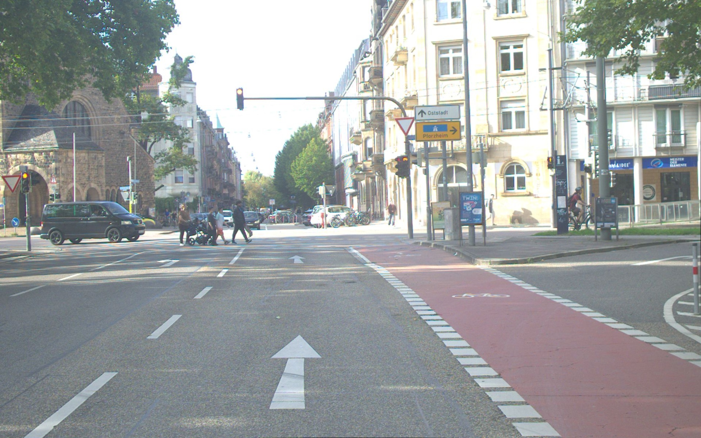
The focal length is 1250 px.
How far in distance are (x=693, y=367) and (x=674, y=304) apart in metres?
6.47

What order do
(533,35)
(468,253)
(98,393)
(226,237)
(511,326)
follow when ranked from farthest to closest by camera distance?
1. (533,35)
2. (226,237)
3. (468,253)
4. (511,326)
5. (98,393)

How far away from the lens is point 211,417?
352 inches

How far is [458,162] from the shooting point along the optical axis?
258ft

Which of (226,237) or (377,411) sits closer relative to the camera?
(377,411)

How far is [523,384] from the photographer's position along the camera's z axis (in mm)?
10613

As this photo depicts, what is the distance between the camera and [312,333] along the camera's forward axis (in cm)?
1445

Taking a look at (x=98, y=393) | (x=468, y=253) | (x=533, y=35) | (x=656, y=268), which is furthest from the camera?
(x=533, y=35)

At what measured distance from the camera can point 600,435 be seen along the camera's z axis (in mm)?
8346

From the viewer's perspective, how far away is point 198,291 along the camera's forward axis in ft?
70.7

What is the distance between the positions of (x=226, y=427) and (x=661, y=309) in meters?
9.99

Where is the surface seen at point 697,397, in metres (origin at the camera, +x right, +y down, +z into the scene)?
(2.75, 1.43, 9.85)

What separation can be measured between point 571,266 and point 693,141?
5000cm

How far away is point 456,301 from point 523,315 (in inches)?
88.0

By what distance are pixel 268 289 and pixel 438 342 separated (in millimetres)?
8579

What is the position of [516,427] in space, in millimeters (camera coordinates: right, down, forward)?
(1158, 1451, 8593)

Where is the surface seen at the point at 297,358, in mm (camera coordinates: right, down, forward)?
(-500, 1400, 12247)

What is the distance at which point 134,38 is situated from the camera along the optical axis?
149ft

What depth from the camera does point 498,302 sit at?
18503 mm

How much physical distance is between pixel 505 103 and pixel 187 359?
219ft

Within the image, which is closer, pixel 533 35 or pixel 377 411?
pixel 377 411

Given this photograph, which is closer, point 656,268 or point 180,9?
point 656,268

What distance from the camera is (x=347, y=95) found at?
48.4 meters
